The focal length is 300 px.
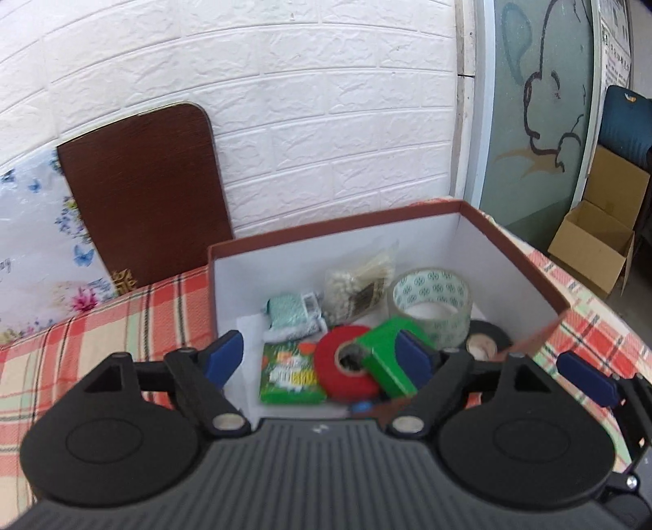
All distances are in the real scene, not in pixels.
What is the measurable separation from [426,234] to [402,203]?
0.280 meters

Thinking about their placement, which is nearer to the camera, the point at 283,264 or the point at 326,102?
the point at 283,264

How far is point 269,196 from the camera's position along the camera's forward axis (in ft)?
1.504

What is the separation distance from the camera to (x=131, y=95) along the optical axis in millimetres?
288

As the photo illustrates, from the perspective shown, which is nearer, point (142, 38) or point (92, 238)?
point (142, 38)

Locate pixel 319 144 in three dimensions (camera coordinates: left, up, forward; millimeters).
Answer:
(-3, 184, 448)

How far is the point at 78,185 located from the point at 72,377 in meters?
0.244

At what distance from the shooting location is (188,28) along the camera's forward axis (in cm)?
27.2

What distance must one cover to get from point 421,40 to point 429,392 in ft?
1.855

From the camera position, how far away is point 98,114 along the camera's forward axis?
0.278 meters

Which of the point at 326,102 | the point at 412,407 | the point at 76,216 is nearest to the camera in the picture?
the point at 412,407

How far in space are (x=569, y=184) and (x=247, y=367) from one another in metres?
1.368

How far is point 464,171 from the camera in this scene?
0.595 meters

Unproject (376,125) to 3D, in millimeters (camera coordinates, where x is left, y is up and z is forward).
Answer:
(-100, 233, 470)

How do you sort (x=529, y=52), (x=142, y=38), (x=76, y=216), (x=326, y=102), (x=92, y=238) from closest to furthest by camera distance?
(x=142, y=38) < (x=76, y=216) < (x=92, y=238) < (x=326, y=102) < (x=529, y=52)

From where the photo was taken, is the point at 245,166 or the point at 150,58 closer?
the point at 150,58

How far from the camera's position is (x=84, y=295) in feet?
1.190

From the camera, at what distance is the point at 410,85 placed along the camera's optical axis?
1.482 ft

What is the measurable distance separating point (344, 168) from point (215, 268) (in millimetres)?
312

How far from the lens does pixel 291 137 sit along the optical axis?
1.386 ft

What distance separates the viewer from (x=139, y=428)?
5.1 cm

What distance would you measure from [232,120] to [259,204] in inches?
5.46

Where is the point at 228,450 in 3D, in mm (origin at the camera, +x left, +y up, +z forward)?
(18, -37, 50)
